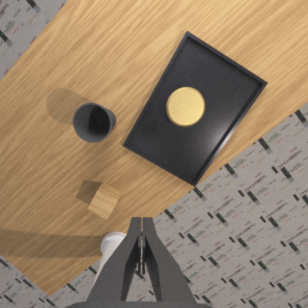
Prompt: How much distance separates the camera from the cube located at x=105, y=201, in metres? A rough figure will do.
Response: 0.44 metres.

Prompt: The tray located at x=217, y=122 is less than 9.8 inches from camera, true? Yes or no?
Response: no

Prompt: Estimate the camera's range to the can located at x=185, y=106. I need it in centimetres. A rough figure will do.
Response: I'd say 41 centimetres.

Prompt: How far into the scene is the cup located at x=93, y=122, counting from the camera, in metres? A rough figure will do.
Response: Its depth is about 0.43 metres.

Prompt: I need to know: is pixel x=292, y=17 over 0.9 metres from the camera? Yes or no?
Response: no

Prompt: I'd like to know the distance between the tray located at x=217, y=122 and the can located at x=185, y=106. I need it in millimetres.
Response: About 98 millimetres, straight-line.

